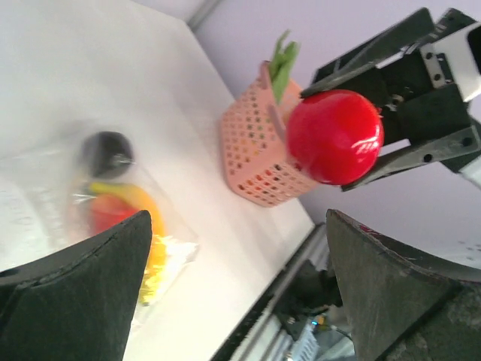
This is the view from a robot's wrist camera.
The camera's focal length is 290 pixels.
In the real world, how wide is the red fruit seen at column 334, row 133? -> 7.2 cm.
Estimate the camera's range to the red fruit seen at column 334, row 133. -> 21.1 cm.
